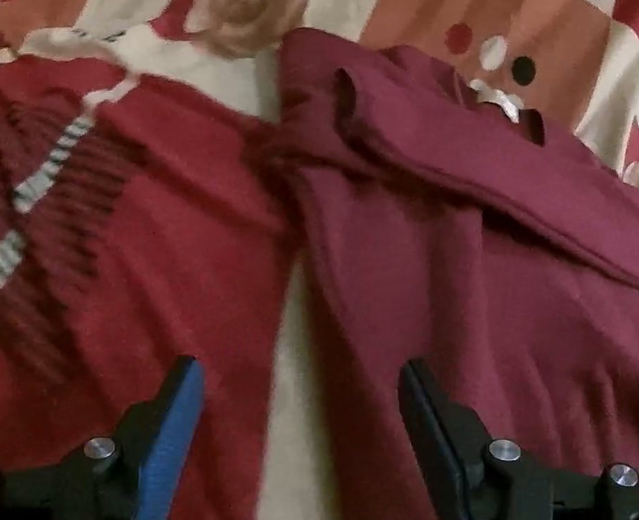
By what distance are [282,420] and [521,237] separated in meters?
0.182

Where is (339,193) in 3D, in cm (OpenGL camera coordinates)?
(1.0, 3.2, -20.6)

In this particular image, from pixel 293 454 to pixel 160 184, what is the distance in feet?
0.436

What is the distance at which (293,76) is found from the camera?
0.250m

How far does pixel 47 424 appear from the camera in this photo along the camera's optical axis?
12.3cm

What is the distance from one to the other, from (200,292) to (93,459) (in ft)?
0.339

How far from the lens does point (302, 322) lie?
6.80 inches

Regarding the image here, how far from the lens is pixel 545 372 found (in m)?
0.190

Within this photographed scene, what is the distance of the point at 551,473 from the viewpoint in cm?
7.1

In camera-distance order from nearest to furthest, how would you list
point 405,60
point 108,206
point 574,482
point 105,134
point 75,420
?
1. point 574,482
2. point 75,420
3. point 108,206
4. point 105,134
5. point 405,60

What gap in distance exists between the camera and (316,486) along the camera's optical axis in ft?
0.464

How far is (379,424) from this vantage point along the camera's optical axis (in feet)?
0.504

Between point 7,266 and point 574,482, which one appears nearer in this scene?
point 574,482

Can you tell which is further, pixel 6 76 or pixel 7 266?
pixel 6 76

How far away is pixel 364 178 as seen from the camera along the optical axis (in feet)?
0.720

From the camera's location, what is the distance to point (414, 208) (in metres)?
0.223

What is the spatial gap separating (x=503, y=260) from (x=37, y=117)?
10.77 inches

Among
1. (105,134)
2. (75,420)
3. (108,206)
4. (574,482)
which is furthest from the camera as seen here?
(105,134)

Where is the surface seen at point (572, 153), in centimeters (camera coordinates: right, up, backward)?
(25.1, 10.5, -36.2)

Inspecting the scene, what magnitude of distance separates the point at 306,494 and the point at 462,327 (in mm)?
99

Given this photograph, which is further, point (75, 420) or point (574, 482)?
point (75, 420)

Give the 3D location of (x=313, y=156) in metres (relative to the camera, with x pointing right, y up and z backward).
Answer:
(-0.003, 0.052, -0.212)

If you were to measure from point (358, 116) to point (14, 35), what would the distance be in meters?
0.304
